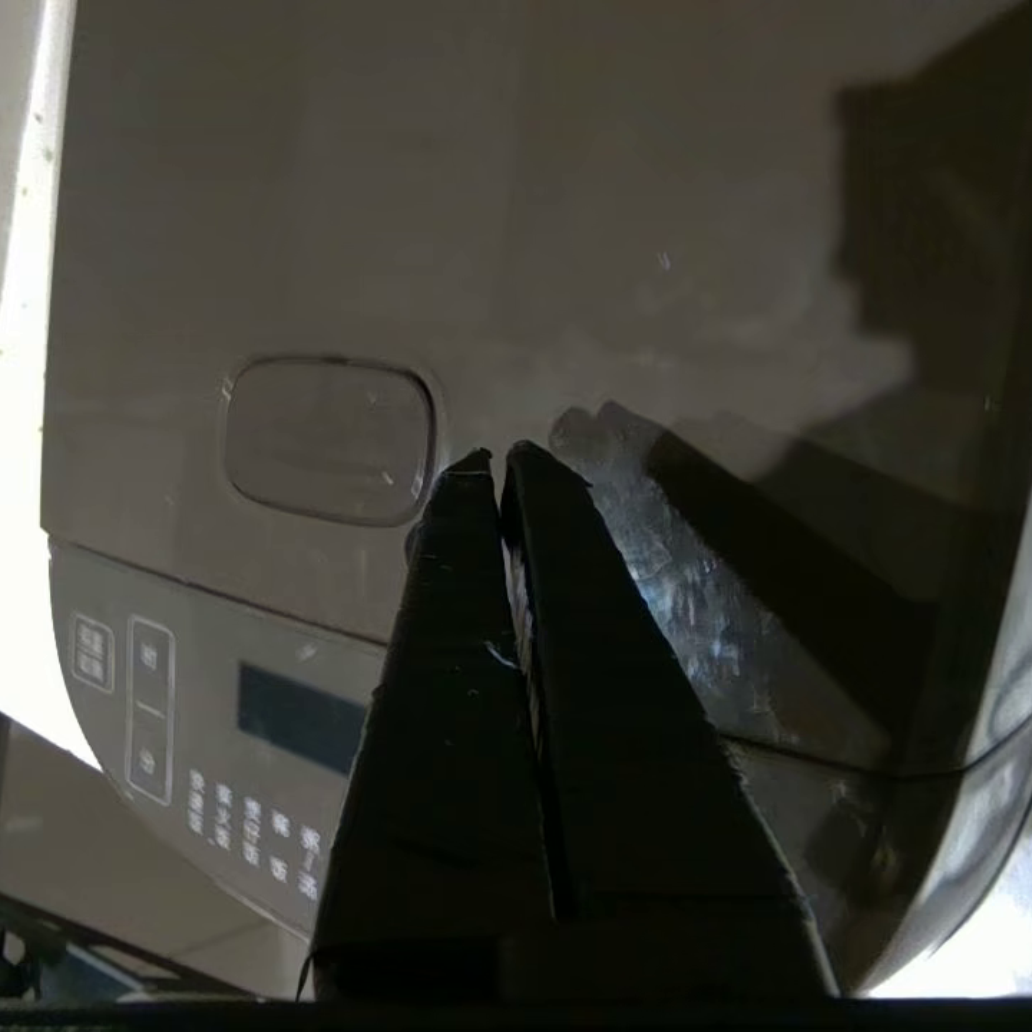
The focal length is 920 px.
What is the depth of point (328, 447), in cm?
19.0
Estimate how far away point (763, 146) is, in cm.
13.1
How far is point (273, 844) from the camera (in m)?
0.208
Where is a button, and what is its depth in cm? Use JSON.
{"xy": [330, 440], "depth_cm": 19.0}
